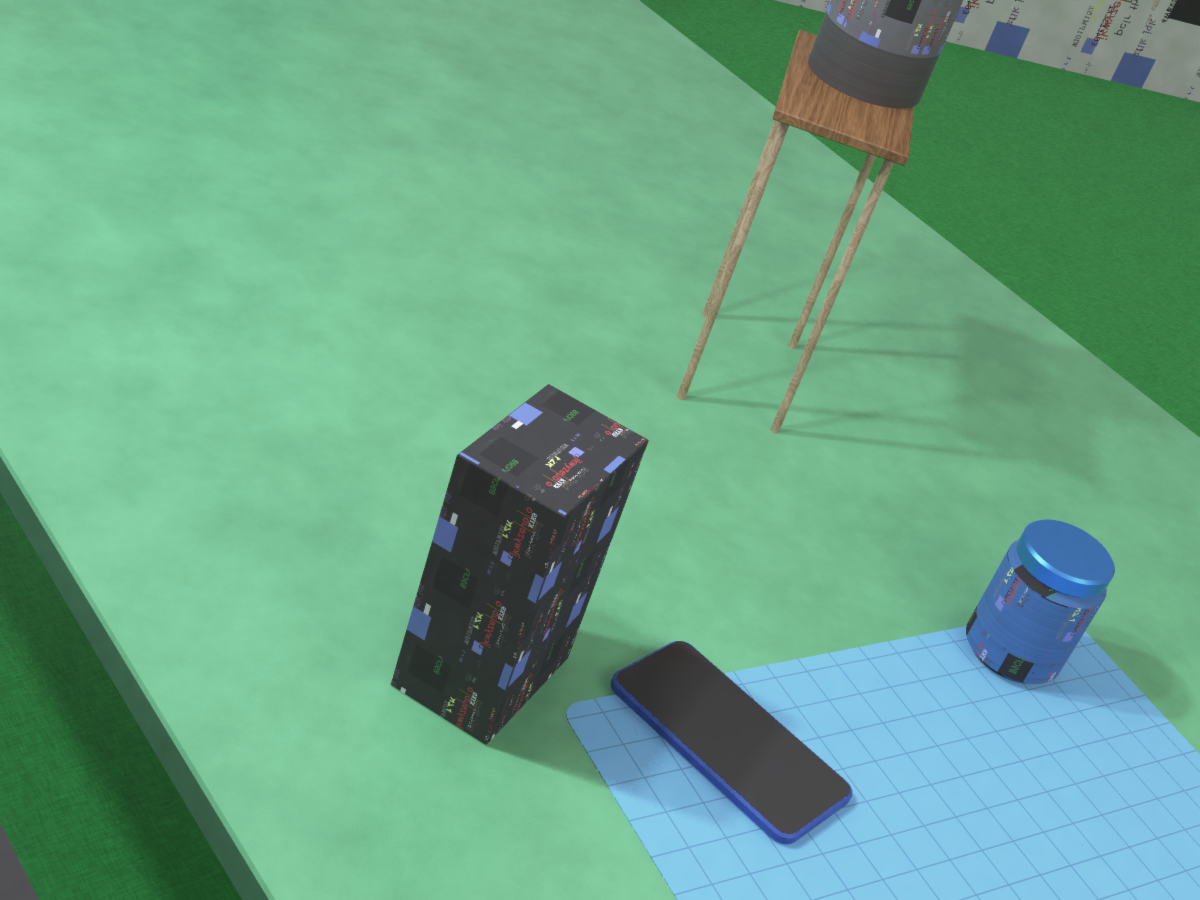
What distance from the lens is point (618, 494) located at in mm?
916

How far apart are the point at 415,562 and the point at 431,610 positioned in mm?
136

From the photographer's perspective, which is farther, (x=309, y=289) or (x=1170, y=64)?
(x=1170, y=64)

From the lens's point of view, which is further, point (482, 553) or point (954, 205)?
point (954, 205)

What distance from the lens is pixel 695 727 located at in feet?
3.23

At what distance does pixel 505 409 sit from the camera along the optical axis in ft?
3.95

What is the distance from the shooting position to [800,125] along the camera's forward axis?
112.9cm

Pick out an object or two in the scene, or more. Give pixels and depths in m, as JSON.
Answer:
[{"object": "phone", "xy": [732, 741], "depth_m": 0.983}]

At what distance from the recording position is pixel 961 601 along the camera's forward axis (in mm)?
1174

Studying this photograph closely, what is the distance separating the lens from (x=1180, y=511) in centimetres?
135.9

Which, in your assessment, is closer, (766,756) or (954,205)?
(766,756)

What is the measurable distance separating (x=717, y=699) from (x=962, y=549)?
304mm

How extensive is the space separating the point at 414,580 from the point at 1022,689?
0.42m

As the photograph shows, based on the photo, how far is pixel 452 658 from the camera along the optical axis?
36.22 inches

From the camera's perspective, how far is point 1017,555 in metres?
1.09

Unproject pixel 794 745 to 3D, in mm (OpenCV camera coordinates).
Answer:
(117, 178, 995)

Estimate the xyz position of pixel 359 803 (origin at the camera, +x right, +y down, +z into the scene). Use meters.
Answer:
(-0.128, 0.188, 0.879)

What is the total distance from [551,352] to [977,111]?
269.7 cm
